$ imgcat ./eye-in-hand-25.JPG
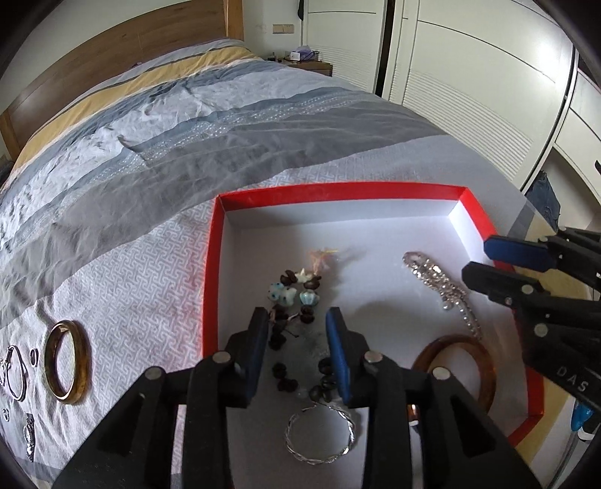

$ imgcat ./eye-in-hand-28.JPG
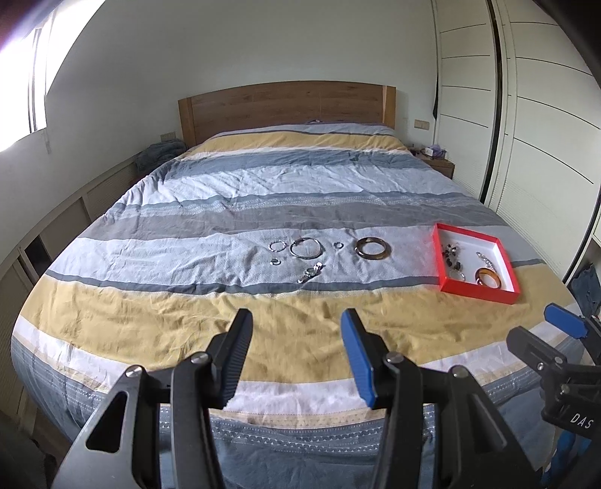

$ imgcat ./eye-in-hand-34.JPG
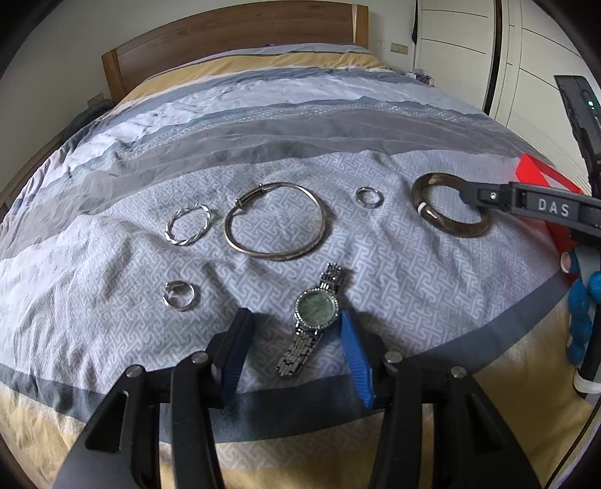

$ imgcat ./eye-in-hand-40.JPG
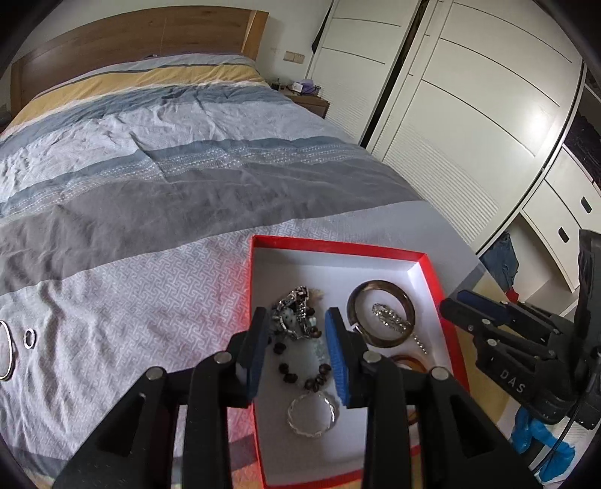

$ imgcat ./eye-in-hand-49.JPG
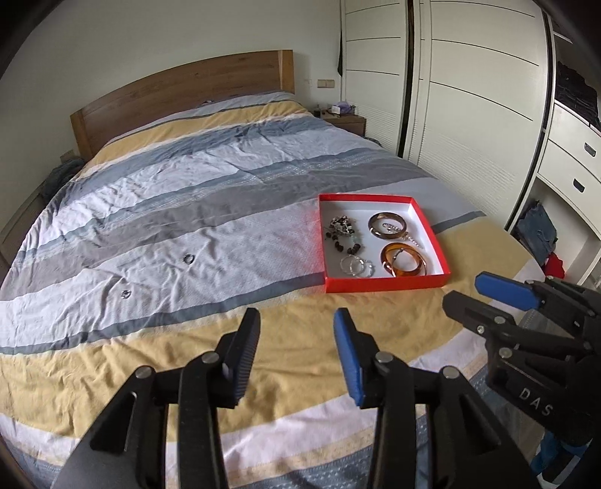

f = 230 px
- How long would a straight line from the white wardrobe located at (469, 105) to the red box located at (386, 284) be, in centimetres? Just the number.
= 121.2
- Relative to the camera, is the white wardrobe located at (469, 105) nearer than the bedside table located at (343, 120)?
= Yes
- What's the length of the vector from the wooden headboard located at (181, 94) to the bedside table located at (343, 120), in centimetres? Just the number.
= 127.6
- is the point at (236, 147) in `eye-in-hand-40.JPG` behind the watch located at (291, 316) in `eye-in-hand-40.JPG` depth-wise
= Yes
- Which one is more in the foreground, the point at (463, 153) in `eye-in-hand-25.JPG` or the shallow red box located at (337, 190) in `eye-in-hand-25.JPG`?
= shallow red box located at (337, 190) in `eye-in-hand-25.JPG`
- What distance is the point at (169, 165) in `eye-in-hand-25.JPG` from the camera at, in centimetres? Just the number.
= 23.2
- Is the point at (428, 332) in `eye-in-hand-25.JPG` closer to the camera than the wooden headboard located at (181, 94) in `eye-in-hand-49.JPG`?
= Yes
